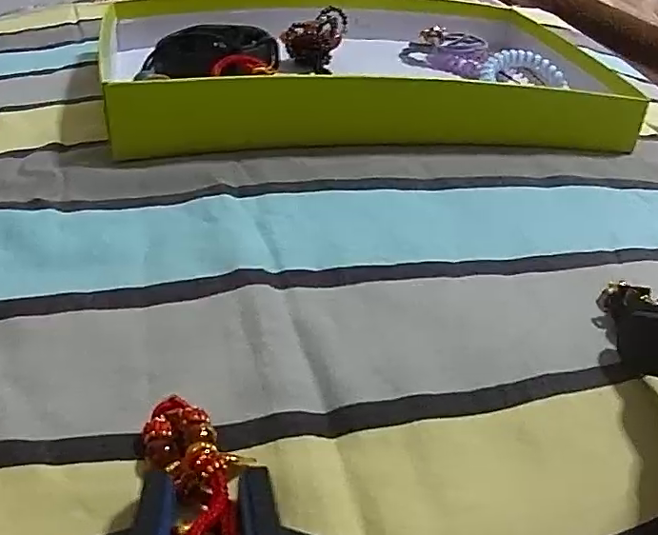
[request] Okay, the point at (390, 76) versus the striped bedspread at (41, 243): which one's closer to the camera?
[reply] the striped bedspread at (41, 243)
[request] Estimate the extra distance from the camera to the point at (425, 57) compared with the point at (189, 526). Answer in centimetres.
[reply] 24.6 centimeters
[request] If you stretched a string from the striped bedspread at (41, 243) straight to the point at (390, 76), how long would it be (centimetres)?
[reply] 15.0 centimeters
